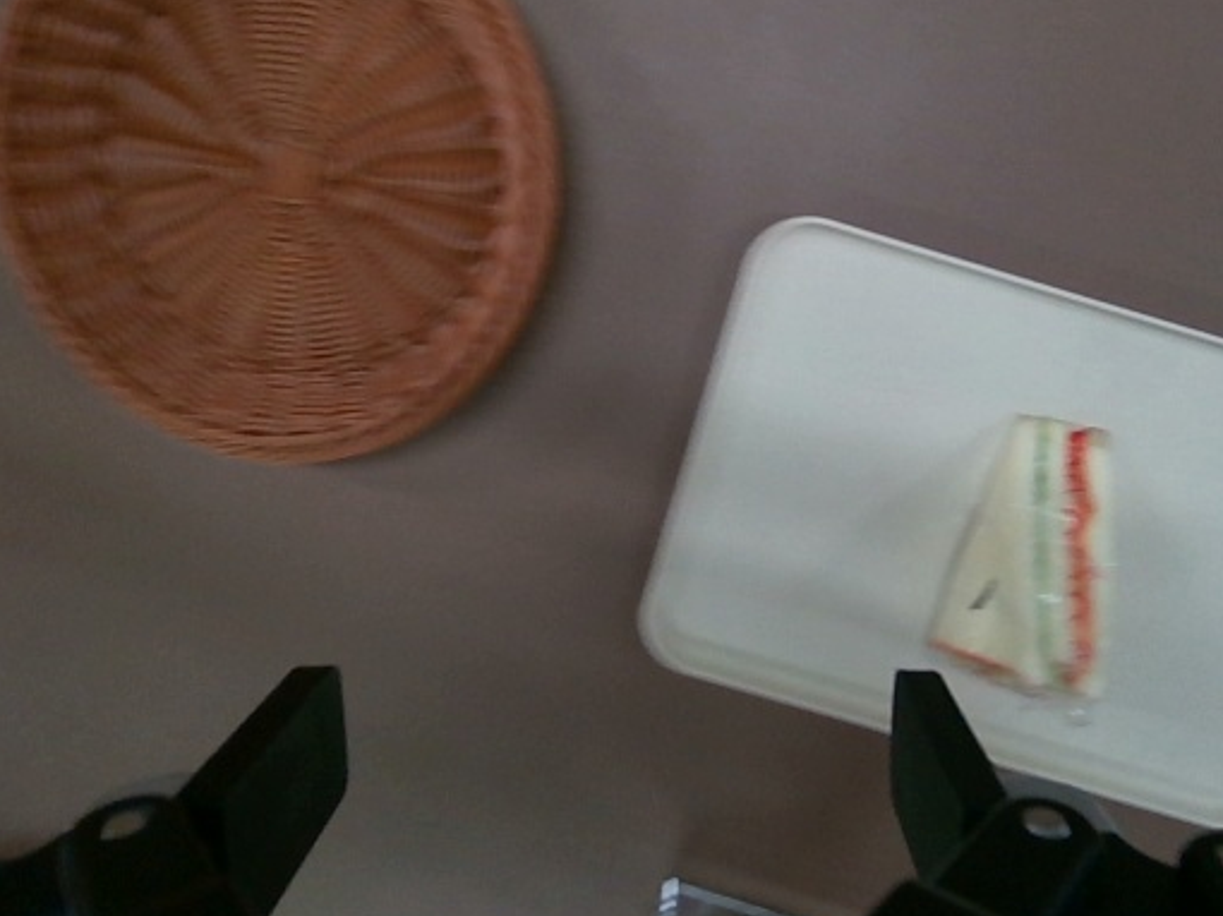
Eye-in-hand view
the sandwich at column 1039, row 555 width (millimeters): 80
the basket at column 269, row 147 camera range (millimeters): 488
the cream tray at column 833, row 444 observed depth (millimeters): 508
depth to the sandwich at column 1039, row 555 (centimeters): 50.9
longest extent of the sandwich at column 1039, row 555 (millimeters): 154
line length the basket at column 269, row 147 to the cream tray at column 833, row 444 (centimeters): 33.9
